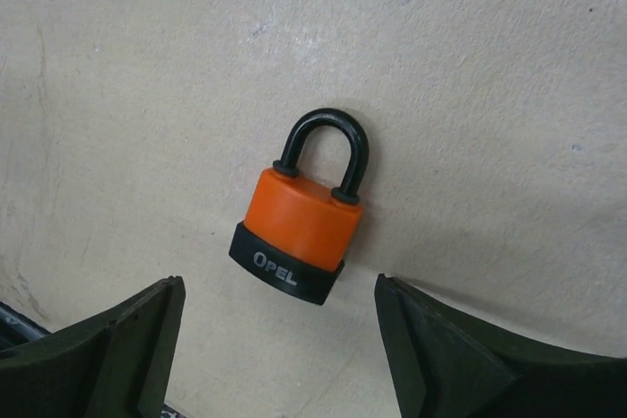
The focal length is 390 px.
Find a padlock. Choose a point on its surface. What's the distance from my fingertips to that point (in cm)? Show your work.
Where the fingertips would meet: at (280, 277), depth ≈ 14.8 cm
Padlock: at (292, 236), depth ≈ 14.8 cm
Ahead = object depth - fingertip depth = 14.8 - 14.8 = 0.0 cm
Right of the fingertips ≈ 0.5 cm
Down from the fingertips ≈ -1.5 cm
Straight-line distance = sqrt(ahead^2 + right^2 + down^2) = sqrt(0.0^2 + 0.5^2 + (-1.5)^2) = 1.6 cm
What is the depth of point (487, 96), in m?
0.127
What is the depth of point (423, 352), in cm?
9.9
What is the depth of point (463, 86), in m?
0.129
